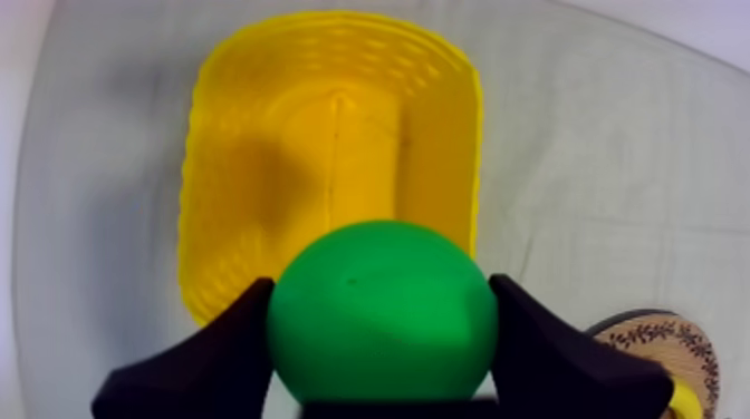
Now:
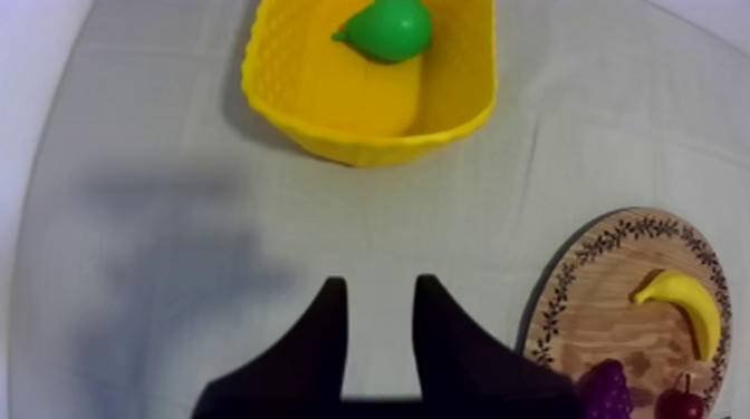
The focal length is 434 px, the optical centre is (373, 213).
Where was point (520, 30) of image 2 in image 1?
[518, 107]
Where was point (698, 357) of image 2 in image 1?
out of view
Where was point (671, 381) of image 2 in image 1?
out of view
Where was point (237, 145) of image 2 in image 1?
hidden
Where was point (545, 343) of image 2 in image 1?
out of view
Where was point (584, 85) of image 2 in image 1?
[589, 172]
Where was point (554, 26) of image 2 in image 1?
[560, 94]
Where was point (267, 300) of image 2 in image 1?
out of view
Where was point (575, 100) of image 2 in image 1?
[577, 195]
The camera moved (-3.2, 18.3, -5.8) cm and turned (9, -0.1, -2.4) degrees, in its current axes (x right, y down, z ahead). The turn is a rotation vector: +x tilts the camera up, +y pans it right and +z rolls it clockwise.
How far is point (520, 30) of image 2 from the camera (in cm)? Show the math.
Same point in image 1: (518, 107)
Lens distortion: too large to triangulate
Depth by eye ~ 45.7 cm
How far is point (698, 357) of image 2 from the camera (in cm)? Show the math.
Same point in image 1: out of view, so can't triangulate
Depth by eye ~ 40.9 cm
